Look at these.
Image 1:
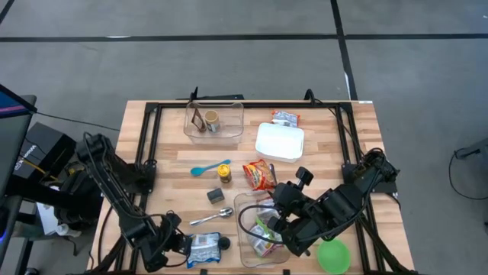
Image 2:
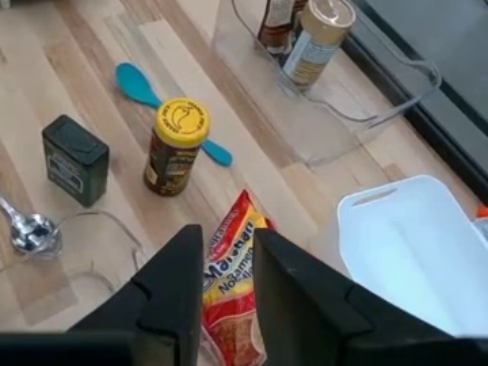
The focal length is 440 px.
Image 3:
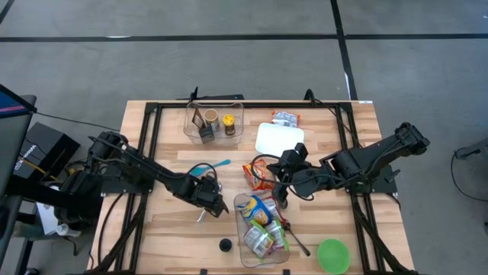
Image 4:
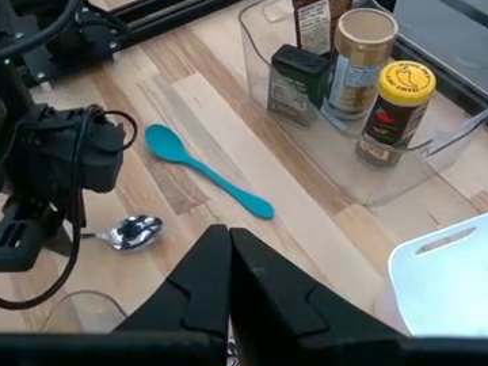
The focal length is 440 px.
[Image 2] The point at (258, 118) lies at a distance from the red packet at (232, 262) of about 23.5 centimeters.
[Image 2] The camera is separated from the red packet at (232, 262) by 37.9 centimeters.
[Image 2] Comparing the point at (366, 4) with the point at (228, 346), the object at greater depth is the point at (366, 4).
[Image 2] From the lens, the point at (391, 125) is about 62.5 centimeters away.
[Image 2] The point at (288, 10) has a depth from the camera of 56.8 centimeters.
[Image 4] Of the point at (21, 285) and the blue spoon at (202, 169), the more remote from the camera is the blue spoon at (202, 169).
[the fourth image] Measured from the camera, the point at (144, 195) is 47.5 centimeters away.
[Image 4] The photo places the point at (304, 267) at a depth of 43.3 centimeters.
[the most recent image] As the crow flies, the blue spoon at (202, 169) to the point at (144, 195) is 7.2 centimeters.
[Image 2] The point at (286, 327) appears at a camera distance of 8.1 centimeters.
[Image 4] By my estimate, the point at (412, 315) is 40.4 centimeters from the camera.
